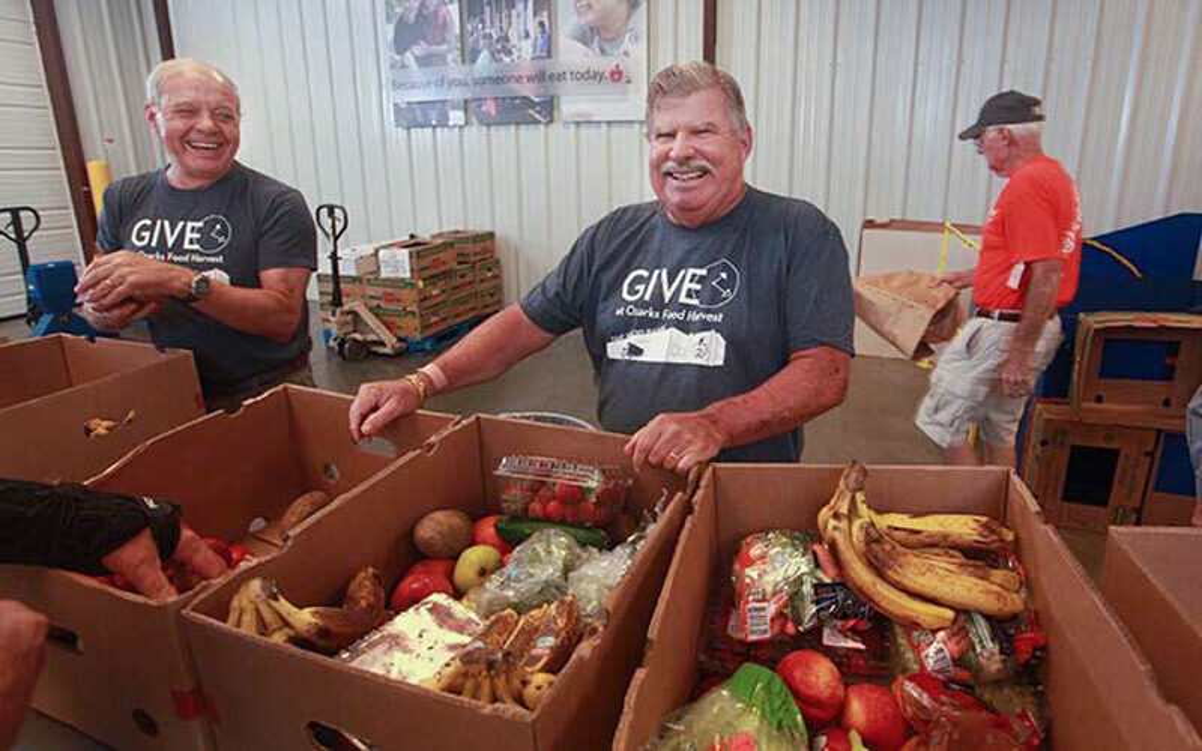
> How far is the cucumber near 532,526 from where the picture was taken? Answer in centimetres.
roughly 125.0 centimetres
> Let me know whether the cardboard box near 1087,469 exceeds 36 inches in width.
no
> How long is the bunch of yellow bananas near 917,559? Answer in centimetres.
roughly 25.5 centimetres
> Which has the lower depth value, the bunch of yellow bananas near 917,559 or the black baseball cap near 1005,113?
the bunch of yellow bananas
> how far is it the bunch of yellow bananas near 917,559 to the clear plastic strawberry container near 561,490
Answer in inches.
roughly 18.4 inches
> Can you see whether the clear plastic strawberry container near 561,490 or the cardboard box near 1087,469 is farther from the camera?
the cardboard box
